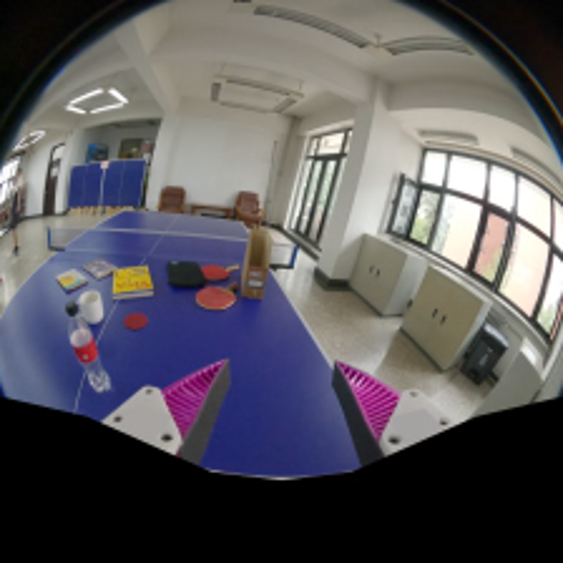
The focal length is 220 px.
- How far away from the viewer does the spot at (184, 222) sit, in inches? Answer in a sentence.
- In this image, the depth of the spot at (184, 222) is roughly 77.1 inches.
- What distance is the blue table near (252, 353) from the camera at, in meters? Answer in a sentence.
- Measured from the camera, the blue table near (252, 353) is 0.645 meters away.
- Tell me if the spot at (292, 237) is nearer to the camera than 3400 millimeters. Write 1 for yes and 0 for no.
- 0
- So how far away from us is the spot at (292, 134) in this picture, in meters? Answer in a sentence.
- In this image, the depth of the spot at (292, 134) is roughly 5.592 meters.
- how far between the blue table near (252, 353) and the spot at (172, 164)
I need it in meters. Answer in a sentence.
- The direct distance between the blue table near (252, 353) and the spot at (172, 164) works out to 6.317 meters.
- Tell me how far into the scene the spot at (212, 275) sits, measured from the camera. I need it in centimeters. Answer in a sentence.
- The distance between the lens and the spot at (212, 275) is 104.5 centimeters.
